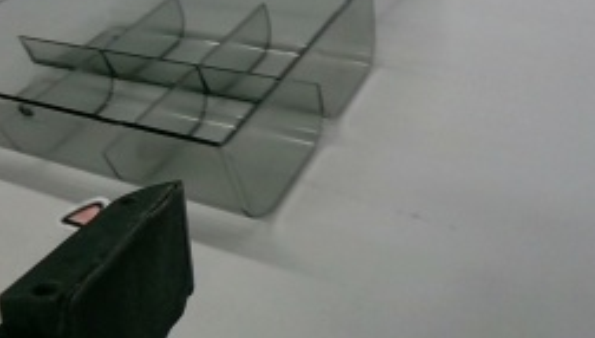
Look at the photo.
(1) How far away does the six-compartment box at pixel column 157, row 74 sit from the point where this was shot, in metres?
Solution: 0.255
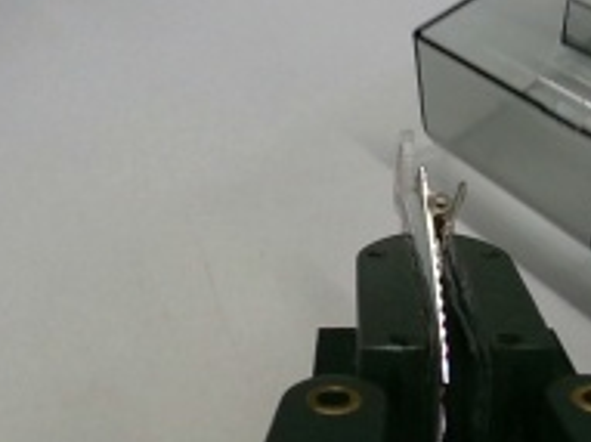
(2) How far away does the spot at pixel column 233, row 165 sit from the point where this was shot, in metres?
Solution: 0.214
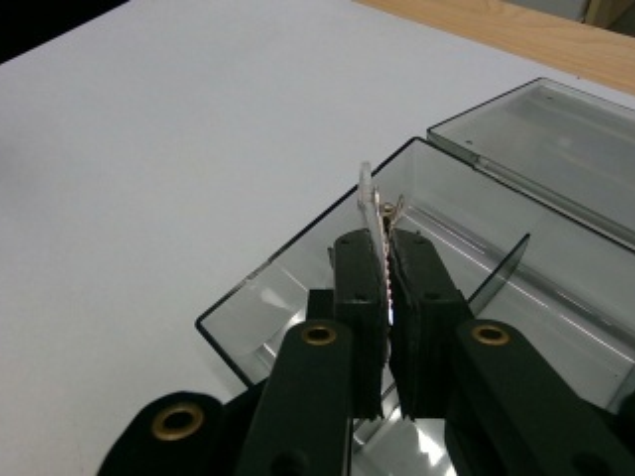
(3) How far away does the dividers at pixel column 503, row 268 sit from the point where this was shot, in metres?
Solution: 0.169
